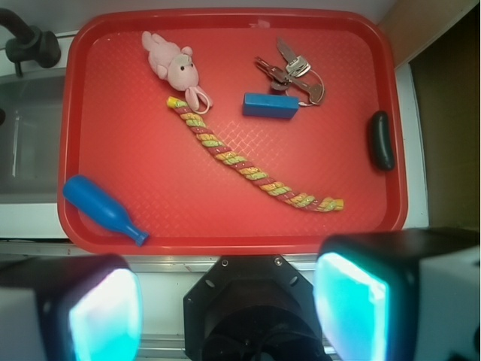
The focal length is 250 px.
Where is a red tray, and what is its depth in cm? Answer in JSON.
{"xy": [233, 239], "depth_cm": 29.2}
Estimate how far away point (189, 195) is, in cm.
29.8
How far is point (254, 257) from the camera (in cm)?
28.4
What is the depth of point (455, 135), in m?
0.265
